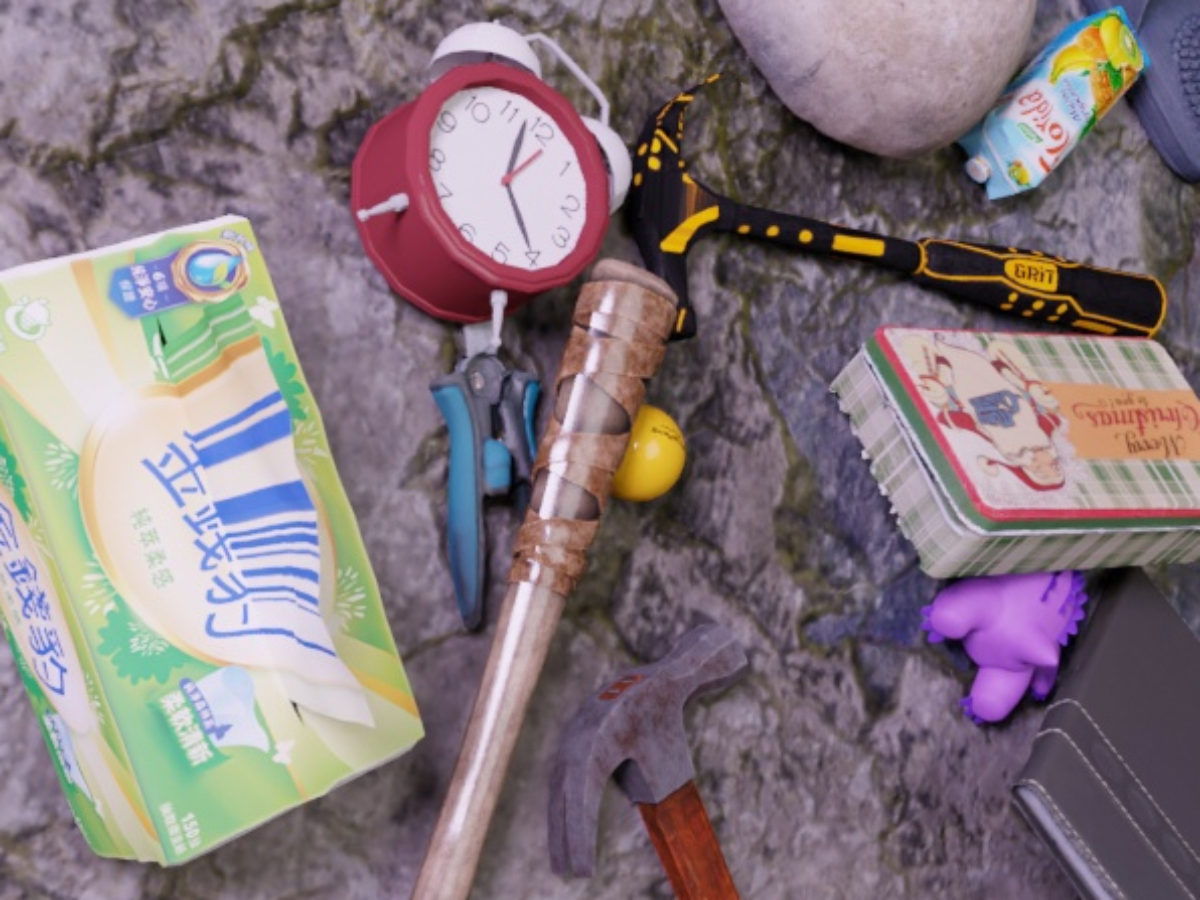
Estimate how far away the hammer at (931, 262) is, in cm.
87.2
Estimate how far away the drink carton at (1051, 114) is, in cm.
93.4
